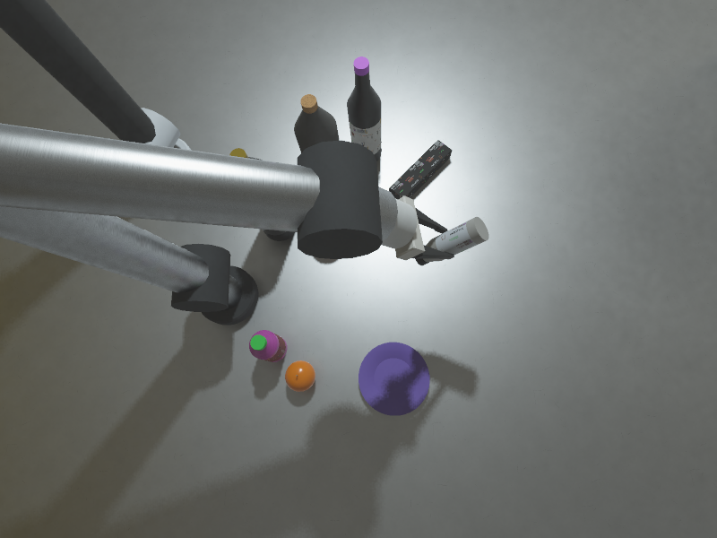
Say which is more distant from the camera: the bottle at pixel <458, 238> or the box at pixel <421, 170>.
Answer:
the box
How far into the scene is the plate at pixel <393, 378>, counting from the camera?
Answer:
87.7 cm
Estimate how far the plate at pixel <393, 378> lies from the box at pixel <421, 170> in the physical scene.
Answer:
50.4 cm
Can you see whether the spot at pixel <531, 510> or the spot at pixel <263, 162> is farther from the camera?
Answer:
the spot at pixel <531, 510>
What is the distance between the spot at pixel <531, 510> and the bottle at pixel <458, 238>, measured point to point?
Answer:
57.9 cm
